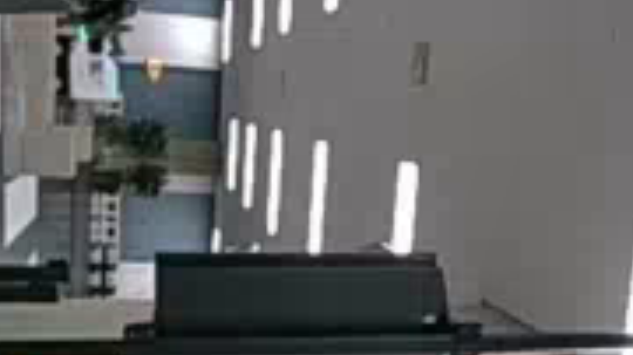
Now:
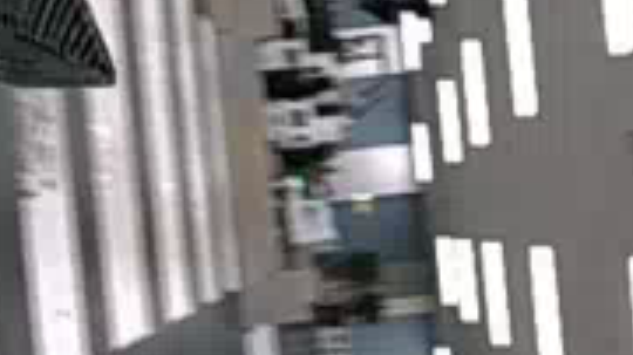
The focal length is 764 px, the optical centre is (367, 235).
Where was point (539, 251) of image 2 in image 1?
[320, 145]
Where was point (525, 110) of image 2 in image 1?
[329, 5]
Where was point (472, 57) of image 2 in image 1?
out of view
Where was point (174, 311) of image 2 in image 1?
out of view
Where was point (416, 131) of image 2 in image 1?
[227, 7]
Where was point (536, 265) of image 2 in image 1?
[317, 160]
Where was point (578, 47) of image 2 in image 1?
out of view
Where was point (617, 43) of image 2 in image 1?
out of view
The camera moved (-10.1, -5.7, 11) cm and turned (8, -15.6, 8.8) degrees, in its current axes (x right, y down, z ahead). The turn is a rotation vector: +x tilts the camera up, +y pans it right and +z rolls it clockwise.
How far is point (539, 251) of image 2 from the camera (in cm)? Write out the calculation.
Match in image 1: (320, 145)
Lens distortion: small
With the camera's turn undone = (320, 145) rotated by (-8, 15.6, -8.8) degrees = (524, 244)
Disparity in x = 524 - 539 = -15 px
Pixels from centre = 524 - 367 = 157 px
Depth = (focal length * move right - pixels from centre * move ahead) / disparity = (764 * (-10.1) - 157 * 11) / (-15) = (-7716.4 - 1727) / (-15) = -9443.4 / (-15) = 629.6 cm
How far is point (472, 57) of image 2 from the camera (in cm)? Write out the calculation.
Match in image 1: out of view, so can't triangulate
Depth: about 816.4 cm
